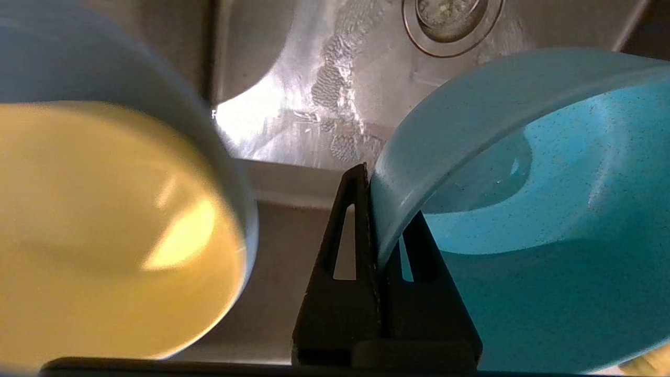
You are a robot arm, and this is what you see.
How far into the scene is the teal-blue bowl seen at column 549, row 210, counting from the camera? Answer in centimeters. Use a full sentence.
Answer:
Seen from the camera, the teal-blue bowl seen at column 549, row 210 lies at a depth of 15.0 centimeters.
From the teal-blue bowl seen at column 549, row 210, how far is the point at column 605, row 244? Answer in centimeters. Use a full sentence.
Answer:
The 3D distance between the teal-blue bowl seen at column 549, row 210 and the point at column 605, row 244 comes to 2.4 centimeters.
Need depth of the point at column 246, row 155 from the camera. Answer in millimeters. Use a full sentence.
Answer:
The point at column 246, row 155 lies at roughly 388 millimeters from the camera.
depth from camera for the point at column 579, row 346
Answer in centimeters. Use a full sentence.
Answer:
Seen from the camera, the point at column 579, row 346 lies at a depth of 12.7 centimeters.
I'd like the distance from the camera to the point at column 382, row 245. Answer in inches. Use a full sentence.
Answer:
From the viewpoint of this photo, the point at column 382, row 245 is 3.4 inches away.
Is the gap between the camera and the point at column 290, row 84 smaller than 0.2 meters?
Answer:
nope
